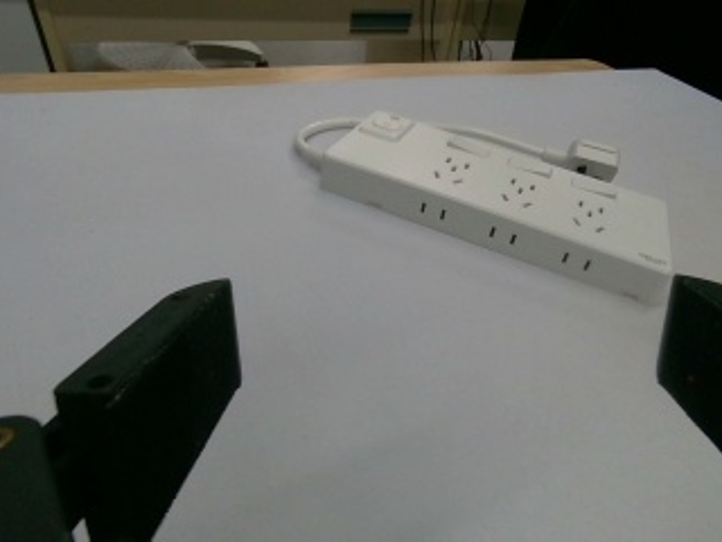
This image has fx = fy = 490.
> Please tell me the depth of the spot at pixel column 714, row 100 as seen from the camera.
22.4 in.
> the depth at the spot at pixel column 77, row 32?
50.2 in.
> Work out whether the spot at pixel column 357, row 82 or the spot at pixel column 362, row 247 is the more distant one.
The spot at pixel column 357, row 82.
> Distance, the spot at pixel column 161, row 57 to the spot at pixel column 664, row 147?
72.1 in.
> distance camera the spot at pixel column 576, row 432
7.8 in.
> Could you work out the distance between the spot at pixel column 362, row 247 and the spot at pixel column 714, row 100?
21.9 in.
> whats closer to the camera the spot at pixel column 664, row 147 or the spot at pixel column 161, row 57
The spot at pixel column 664, row 147.
